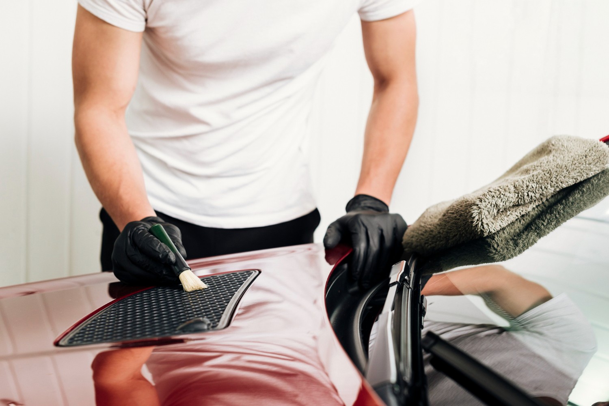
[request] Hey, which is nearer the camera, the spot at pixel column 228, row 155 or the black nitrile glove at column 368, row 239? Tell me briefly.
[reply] The black nitrile glove at column 368, row 239, it seems.
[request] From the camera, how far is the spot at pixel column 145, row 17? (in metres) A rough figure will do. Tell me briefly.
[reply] Roughly 1.3 m.
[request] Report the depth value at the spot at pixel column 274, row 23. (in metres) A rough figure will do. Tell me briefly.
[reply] Roughly 1.4 m.
